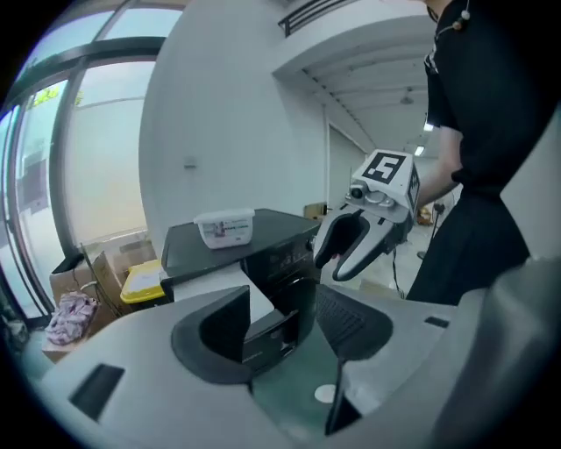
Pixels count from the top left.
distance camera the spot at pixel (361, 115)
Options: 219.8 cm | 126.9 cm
219.8 cm
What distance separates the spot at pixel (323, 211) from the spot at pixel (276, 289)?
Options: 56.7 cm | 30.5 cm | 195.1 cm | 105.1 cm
195.1 cm
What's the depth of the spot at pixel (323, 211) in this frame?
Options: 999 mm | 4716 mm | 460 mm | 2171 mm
2171 mm
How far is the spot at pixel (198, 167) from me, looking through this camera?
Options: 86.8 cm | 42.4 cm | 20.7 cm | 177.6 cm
86.8 cm
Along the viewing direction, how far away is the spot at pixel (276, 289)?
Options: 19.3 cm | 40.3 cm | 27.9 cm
40.3 cm
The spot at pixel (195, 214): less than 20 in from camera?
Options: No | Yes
No
